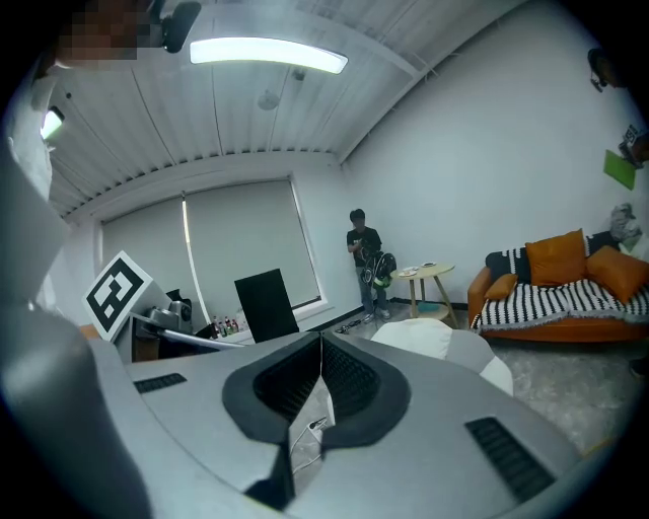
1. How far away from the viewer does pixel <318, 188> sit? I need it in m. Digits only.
2.427
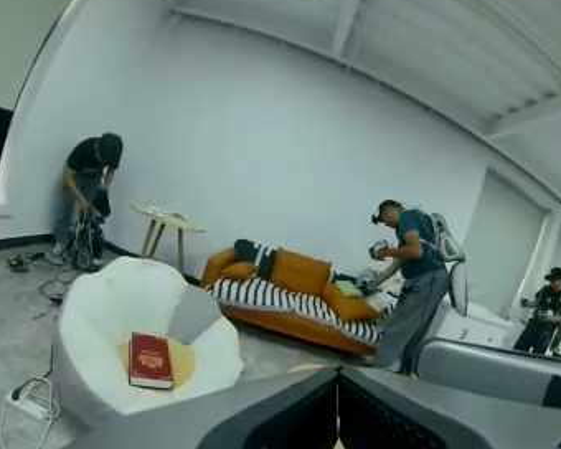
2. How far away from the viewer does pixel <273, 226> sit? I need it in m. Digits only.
2.494
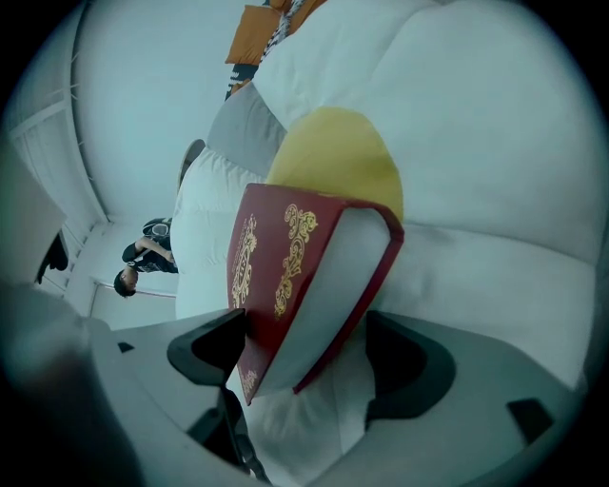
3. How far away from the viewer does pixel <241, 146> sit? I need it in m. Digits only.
0.346
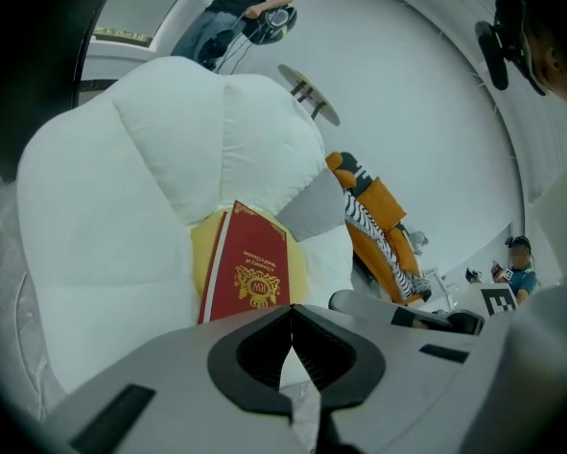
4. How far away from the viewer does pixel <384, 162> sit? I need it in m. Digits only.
1.286
